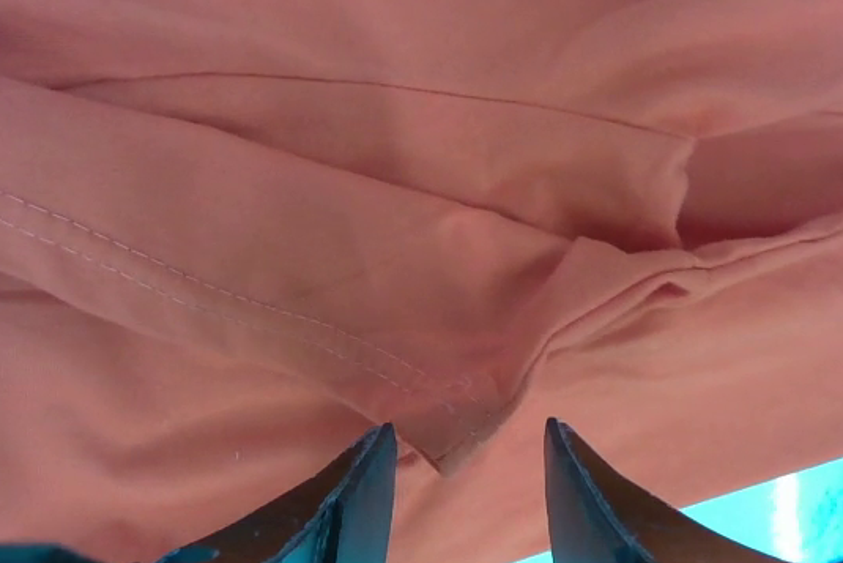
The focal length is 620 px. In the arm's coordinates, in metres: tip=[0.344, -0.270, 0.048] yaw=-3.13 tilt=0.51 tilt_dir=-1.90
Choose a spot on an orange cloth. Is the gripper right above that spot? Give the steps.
Orange cloth: pixel (273, 216)
Spot straight below the gripper: (462, 426)
Error right in the image ≈ -0.041 m
Error up in the image ≈ 0.050 m
Image right, in the arm's axes = (cos(yaw), sin(yaw)) = (cos(-3.13), sin(-3.13)) = (-1.000, -0.012)
Image up, in the arm's axes = (-sin(yaw), cos(yaw)) = (0.012, -1.000)
Move = error right · image right + error up · image up = -0.041 · (-1.000, -0.012) + 0.050 · (0.012, -1.000) = (0.042, -0.050) m
Goal = tip + move = (0.344, -0.270) + (0.042, -0.050) = (0.386, -0.320) m
Length of the move = √(0.042² + (-0.050)²) = 0.065 m
Lined up (within 0.02 m)? 0.065 ≥ 0.02, so no
